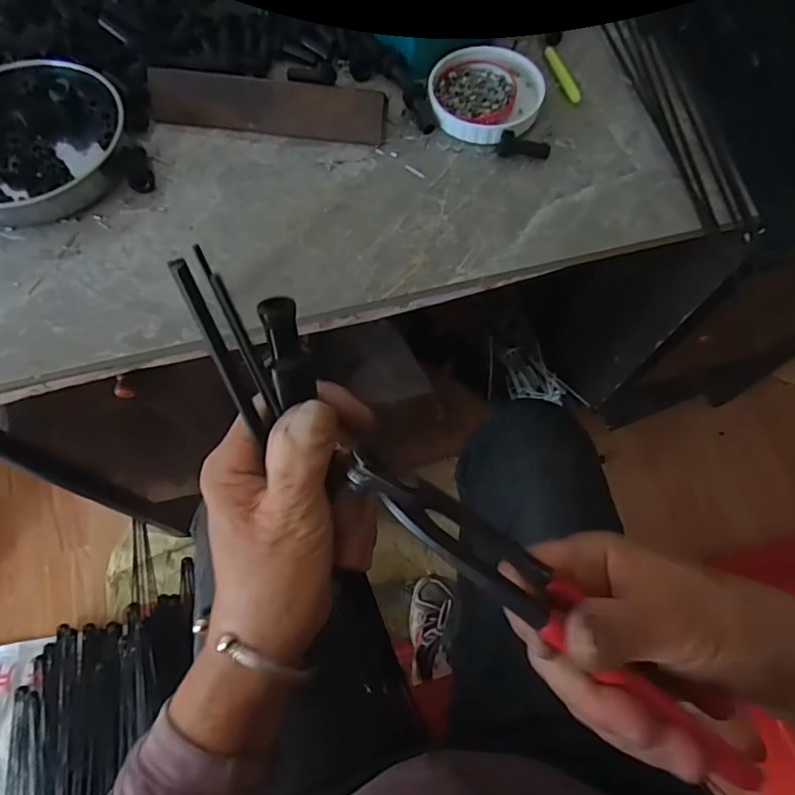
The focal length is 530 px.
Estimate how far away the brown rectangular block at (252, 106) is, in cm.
41.0
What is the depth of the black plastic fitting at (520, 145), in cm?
40.2
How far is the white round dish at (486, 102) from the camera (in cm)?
42.8
